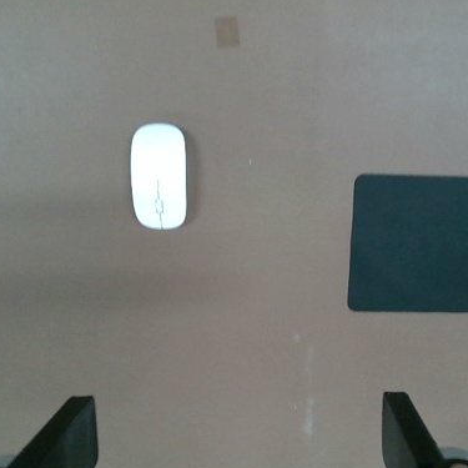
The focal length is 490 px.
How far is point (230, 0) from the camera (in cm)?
49.2
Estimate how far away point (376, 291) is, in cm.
56.7
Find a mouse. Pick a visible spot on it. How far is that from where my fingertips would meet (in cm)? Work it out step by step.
Where the fingertips would meet: pixel (241, 402), depth ≈ 16.4 cm
Mouse: pixel (159, 142), depth ≈ 50.8 cm
Forward = object depth - fingertip depth = 50.8 - 16.4 = 34.4 cm
Right of the fingertips ≈ -10.8 cm
Down from the fingertips ≈ -14.3 cm
Distance = √(forward² + right² + down²) = √(34.4² + (-10.8)² + (-14.3)²) = 38.8 cm
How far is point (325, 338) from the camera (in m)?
0.58
